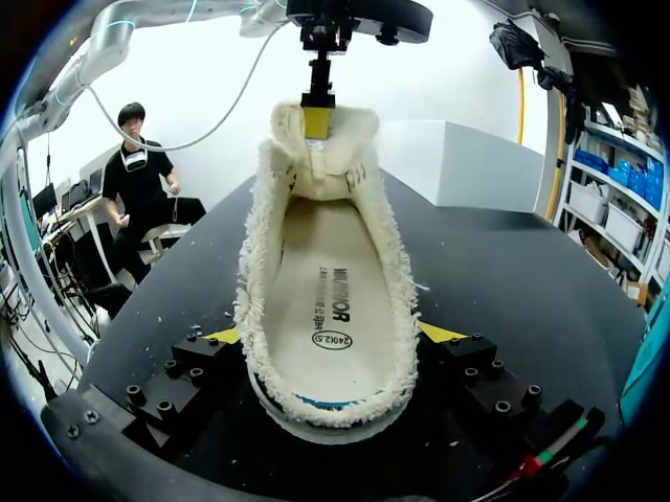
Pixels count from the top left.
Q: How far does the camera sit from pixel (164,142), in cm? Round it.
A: 114 centimeters, roughly.
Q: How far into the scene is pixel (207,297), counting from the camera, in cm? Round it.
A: Approximately 15 centimeters.
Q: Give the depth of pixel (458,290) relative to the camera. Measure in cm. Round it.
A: Roughly 16 centimeters.
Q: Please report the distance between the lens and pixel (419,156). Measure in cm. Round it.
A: Roughly 37 centimeters from the viewpoint.
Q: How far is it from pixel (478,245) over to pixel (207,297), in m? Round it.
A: ~0.28 meters
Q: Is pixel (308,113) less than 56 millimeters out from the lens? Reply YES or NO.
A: NO
